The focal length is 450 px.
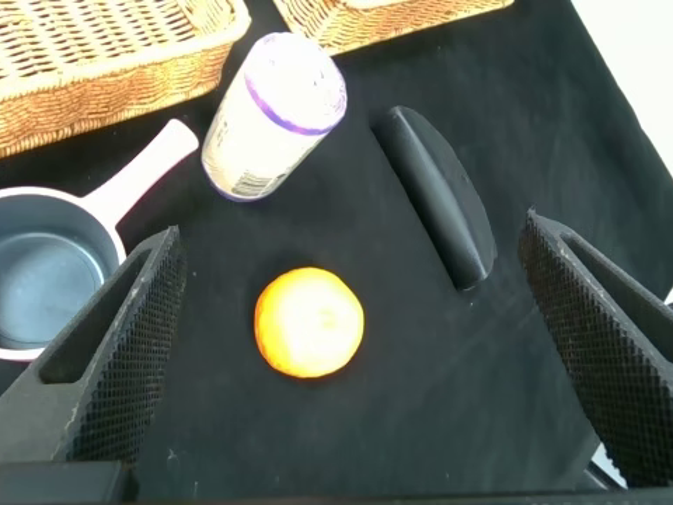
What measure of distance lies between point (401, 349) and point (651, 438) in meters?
0.294

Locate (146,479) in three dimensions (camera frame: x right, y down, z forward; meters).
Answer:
(-0.111, 0.132, 0.258)

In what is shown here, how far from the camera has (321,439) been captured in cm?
31.3

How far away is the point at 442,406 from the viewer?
0.374 m

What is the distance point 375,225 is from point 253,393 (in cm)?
17.3

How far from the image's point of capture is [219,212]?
0.326 metres

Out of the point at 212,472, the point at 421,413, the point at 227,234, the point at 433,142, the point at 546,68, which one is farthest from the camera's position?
the point at 546,68

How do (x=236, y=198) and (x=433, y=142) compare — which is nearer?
(x=236, y=198)

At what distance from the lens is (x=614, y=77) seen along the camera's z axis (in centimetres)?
69.6

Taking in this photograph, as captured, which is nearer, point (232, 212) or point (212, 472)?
point (212, 472)

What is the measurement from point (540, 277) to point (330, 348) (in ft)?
0.634

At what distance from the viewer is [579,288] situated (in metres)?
0.098

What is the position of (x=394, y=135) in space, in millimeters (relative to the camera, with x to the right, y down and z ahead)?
(51, -104, 405)

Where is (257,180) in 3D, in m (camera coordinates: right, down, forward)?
(-0.055, -0.050, 0.309)

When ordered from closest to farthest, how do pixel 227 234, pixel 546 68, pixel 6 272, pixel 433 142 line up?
pixel 6 272
pixel 227 234
pixel 433 142
pixel 546 68

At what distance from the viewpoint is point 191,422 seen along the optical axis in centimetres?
27.8

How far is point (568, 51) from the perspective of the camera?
646 millimetres

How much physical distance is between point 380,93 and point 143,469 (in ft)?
1.209

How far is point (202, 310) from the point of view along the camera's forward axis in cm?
30.0

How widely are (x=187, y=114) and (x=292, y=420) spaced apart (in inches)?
9.36

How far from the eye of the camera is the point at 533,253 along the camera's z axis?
117mm

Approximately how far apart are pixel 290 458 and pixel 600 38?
0.746 metres
